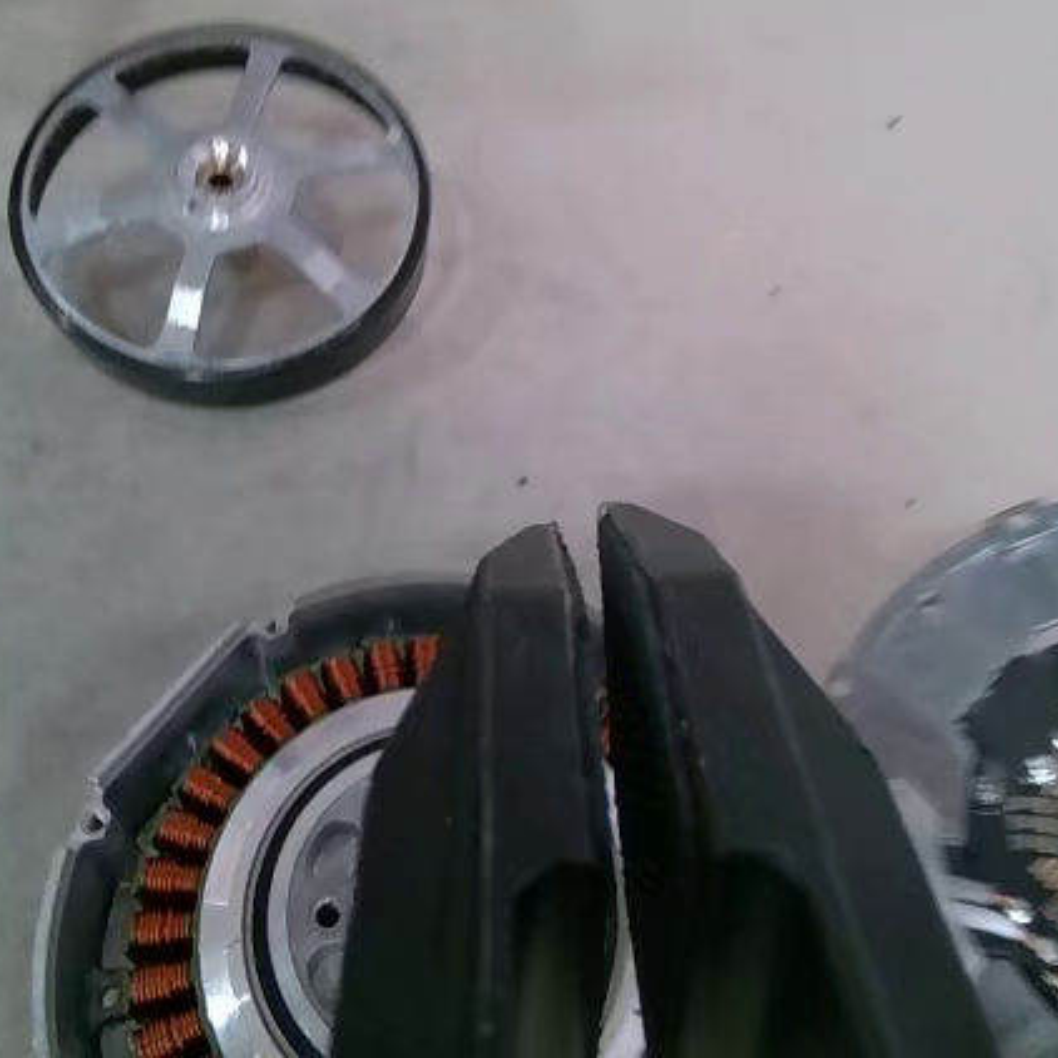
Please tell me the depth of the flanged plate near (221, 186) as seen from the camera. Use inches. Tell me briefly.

8 inches, roughly.

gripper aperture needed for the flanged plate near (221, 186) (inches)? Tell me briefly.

Around 3 inches, I'd say.

